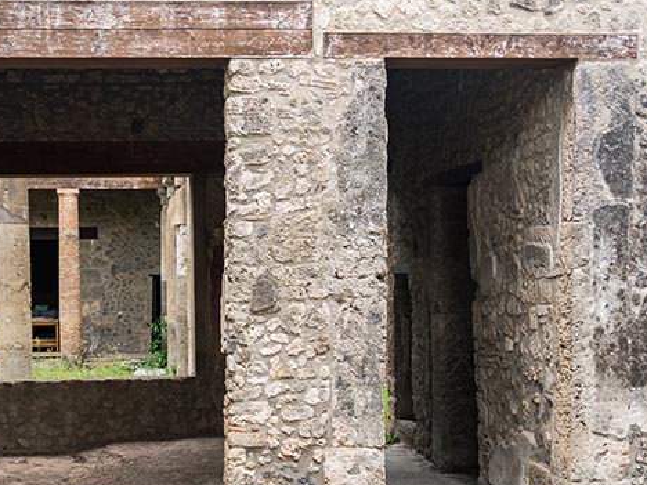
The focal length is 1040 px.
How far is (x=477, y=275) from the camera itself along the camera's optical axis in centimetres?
756

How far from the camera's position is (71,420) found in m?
9.67

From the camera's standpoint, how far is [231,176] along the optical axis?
5727mm

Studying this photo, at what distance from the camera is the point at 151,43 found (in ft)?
18.4

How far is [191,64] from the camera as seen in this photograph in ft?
19.2

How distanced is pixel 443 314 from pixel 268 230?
120 inches

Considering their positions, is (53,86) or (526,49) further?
(53,86)

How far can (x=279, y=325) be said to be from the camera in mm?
5775

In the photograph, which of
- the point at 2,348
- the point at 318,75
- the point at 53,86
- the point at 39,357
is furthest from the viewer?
the point at 39,357

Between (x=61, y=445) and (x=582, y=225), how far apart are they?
18.4ft

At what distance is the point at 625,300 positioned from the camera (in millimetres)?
6195

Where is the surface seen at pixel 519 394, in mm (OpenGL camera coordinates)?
(1214, -959, -6795)

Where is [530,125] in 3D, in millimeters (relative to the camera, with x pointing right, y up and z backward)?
(1250, 721, -6626)

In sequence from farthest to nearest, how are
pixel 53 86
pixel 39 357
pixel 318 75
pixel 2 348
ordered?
pixel 39 357 → pixel 2 348 → pixel 53 86 → pixel 318 75

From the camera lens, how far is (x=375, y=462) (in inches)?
231

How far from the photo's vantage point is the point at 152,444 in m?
9.61

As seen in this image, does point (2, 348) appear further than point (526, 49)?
Yes

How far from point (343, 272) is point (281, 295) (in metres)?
0.37

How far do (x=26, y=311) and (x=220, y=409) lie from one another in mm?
5911

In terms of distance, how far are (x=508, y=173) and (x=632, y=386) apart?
1.56 m

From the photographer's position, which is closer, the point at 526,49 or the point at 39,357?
the point at 526,49

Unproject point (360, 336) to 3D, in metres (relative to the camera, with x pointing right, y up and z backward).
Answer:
(0.19, -0.52, -5.83)

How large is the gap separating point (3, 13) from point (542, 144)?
3.25 meters
